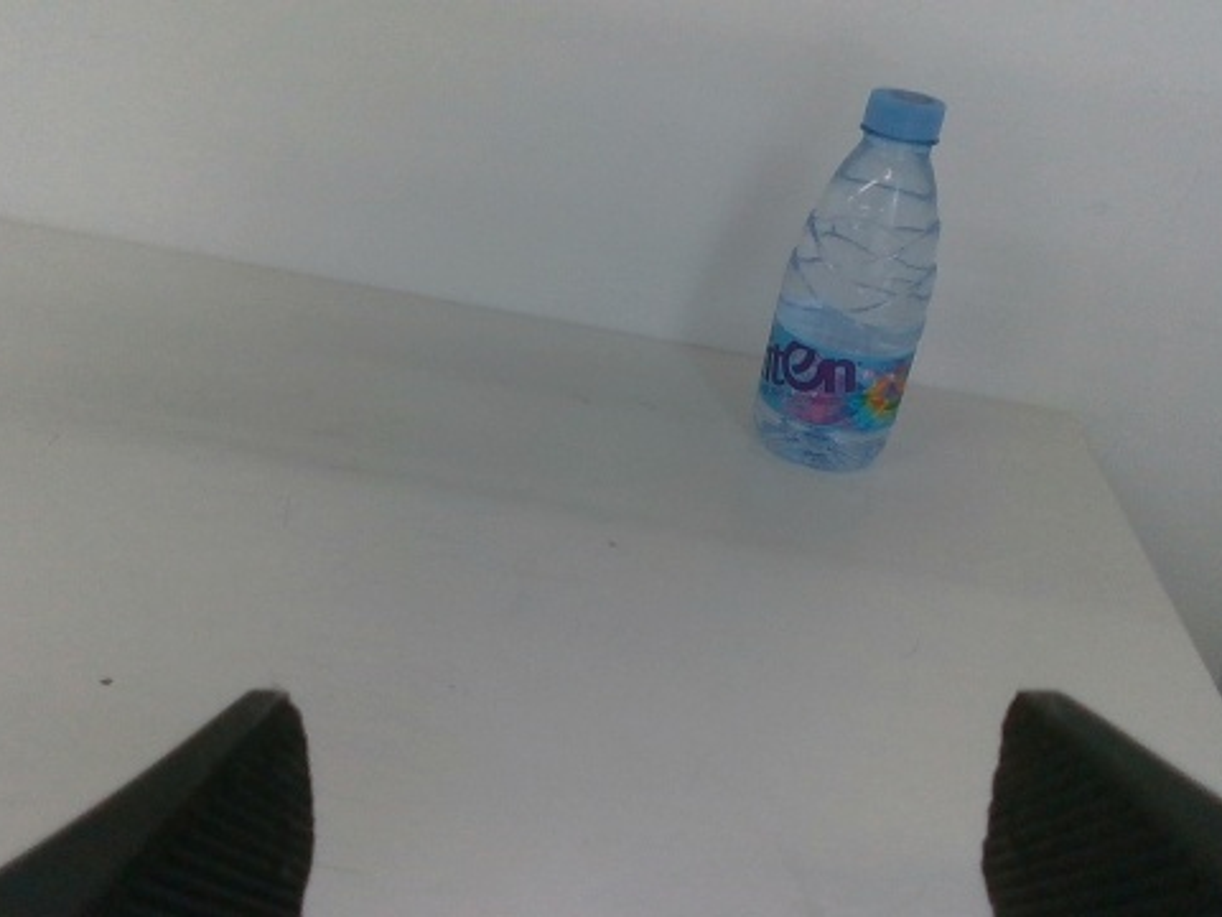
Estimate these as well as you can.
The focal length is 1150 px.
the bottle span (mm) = 169
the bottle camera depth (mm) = 499
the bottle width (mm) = 62
